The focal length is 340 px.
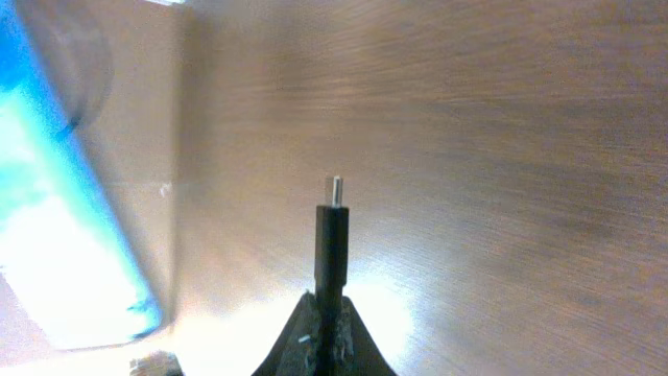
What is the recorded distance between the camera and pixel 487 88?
163 millimetres

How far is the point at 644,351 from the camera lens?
0.383 ft

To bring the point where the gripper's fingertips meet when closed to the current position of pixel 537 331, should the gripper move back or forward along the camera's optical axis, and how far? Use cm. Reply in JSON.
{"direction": "forward", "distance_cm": 5.0}

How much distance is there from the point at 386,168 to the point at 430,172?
3.6 cm

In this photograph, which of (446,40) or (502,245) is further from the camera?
(446,40)

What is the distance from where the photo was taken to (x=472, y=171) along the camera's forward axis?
6.72 inches

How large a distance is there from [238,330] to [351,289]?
0.861 ft

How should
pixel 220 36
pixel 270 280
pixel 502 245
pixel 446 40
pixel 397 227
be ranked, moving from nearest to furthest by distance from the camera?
pixel 502 245 < pixel 446 40 < pixel 397 227 < pixel 270 280 < pixel 220 36

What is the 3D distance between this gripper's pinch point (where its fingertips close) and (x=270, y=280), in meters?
0.283

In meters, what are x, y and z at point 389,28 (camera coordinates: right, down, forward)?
(0.038, -0.102, 0.218)

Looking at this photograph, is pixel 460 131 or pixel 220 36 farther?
pixel 220 36

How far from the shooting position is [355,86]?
9.70 inches

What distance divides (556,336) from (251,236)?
12.93 inches

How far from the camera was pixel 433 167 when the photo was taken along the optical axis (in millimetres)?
190

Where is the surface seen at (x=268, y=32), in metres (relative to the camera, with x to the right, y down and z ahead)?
(-0.068, -0.168, 0.370)

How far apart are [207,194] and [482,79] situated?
1.625 ft

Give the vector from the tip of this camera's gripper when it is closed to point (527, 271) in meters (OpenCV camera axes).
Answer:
(0.087, 0.002, 0.054)

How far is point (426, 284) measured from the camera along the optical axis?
0.194 metres

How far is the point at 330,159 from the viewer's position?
0.894 feet

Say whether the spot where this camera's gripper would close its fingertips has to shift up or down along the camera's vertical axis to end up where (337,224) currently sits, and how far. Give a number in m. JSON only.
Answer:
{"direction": "up", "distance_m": 0.025}

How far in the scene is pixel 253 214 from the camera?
1.326 feet

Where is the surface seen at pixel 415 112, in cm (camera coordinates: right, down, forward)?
(5.0, -4.4, 20.0)

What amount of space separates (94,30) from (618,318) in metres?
0.891

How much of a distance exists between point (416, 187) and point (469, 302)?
0.068 metres

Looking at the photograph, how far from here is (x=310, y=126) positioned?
0.297 meters

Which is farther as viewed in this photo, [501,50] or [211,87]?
[211,87]

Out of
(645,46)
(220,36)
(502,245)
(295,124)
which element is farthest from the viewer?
(220,36)
